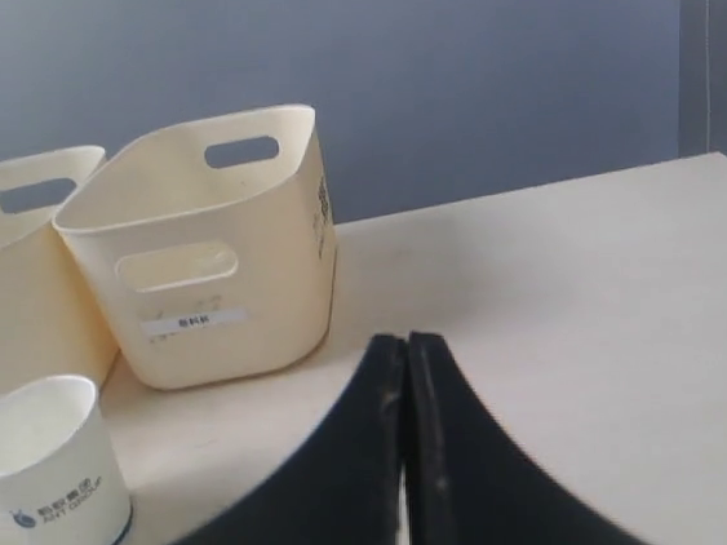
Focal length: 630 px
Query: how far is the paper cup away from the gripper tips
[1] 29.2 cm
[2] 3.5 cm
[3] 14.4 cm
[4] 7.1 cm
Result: 1
